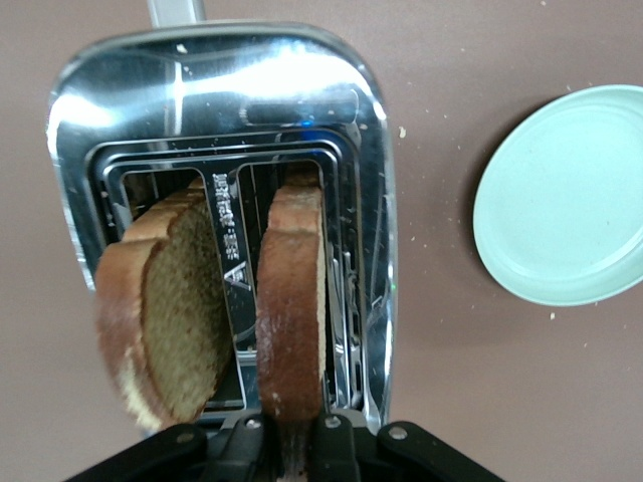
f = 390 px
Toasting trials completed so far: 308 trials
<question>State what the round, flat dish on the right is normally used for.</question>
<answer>Serving or holding food.</answer>
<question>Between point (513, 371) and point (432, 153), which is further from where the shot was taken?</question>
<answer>Point (513, 371).</answer>
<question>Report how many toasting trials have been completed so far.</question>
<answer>So far, 308 toasting trials have been completed.</answer>
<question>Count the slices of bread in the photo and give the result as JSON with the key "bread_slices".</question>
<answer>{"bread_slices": 2}</answer>
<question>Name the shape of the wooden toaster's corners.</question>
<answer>Rounded, but the toaster is shiny metal.</answer>
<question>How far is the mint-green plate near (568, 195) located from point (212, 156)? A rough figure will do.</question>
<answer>About 332 mm.</answer>
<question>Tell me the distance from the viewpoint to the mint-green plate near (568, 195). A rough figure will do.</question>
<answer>About 355 mm.</answer>
